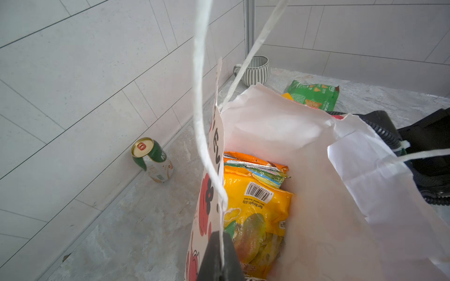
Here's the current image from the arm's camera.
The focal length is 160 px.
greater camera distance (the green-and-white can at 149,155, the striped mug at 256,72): the striped mug
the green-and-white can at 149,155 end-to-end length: 4.6 inches
